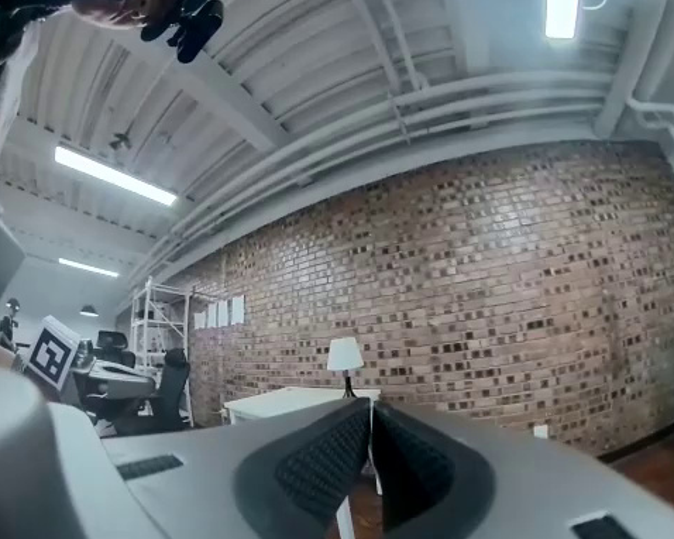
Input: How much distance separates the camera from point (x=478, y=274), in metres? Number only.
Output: 1.10
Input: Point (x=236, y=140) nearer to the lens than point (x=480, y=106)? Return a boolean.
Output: False
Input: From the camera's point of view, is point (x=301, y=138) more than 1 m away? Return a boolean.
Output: True
